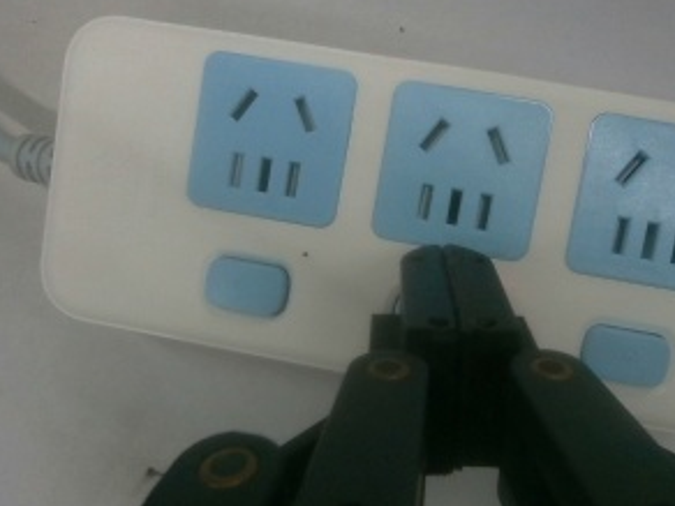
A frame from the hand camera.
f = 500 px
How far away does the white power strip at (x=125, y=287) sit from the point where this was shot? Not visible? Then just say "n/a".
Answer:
4.7 in.
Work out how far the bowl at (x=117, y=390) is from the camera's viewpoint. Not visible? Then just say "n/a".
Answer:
n/a
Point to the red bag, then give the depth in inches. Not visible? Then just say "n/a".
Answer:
n/a
